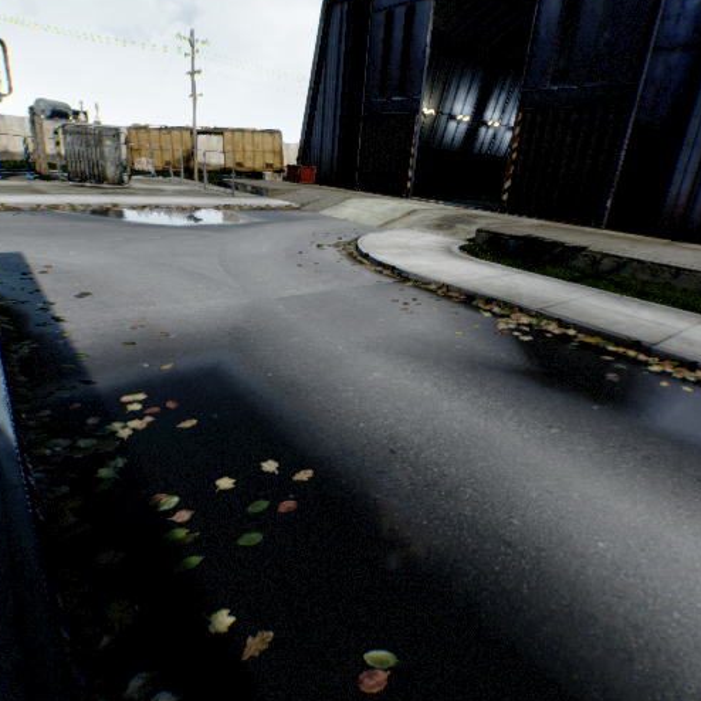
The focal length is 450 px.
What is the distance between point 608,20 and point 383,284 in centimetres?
1492

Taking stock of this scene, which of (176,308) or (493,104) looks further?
(493,104)

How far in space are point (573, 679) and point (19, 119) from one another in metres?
48.4

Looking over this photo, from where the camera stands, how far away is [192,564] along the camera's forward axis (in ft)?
9.59

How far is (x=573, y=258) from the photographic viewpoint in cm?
1249

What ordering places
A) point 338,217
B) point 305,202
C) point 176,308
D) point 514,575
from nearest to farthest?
point 514,575 → point 176,308 → point 338,217 → point 305,202

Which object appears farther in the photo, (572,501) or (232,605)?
(572,501)

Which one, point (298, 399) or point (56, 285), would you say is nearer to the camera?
point (298, 399)

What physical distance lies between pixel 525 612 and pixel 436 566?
0.56m

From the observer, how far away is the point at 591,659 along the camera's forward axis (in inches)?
104

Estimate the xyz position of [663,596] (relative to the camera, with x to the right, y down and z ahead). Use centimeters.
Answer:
(198, 155, 305)

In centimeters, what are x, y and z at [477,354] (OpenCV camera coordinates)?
(180, 3, 653)

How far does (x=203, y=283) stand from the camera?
8.68 metres

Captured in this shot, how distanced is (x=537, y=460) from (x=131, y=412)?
386 cm

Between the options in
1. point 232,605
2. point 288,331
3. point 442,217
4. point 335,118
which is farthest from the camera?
point 335,118

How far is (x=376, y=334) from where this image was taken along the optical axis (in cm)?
692

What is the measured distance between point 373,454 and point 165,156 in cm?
4104

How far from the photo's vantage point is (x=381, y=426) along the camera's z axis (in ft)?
15.0

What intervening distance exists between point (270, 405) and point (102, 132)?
2231 cm

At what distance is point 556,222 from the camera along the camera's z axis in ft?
60.5

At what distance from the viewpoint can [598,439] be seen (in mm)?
4712

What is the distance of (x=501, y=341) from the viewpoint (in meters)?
7.09

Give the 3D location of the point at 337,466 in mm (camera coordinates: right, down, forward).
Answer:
(-121, 971, 3945)
